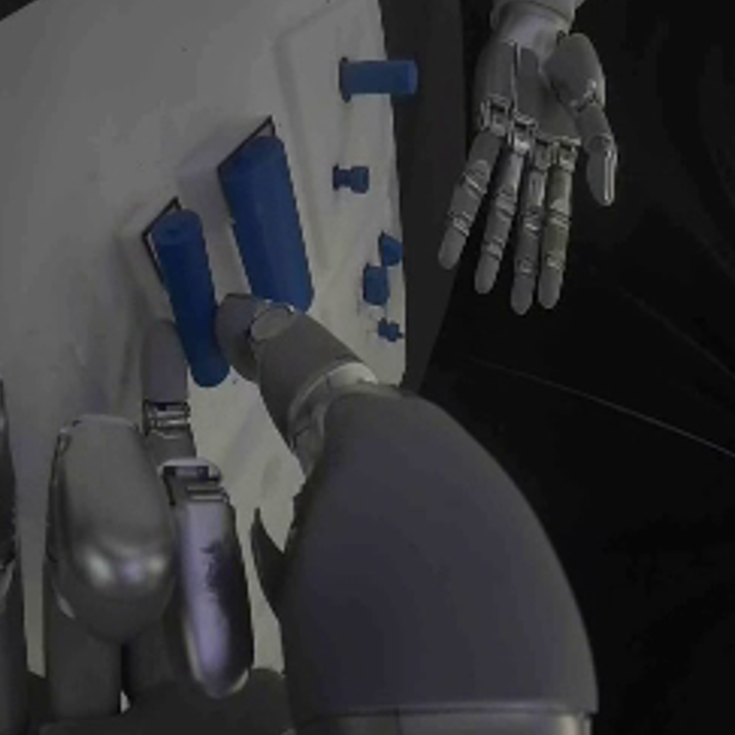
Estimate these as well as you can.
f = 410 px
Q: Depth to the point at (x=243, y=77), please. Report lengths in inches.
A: Roughly 6.9 in.
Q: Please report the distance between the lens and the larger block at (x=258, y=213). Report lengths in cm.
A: Roughly 15.0 cm.
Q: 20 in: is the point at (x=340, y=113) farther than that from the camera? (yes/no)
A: No.
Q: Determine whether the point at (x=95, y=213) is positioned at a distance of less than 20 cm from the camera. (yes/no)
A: Yes.
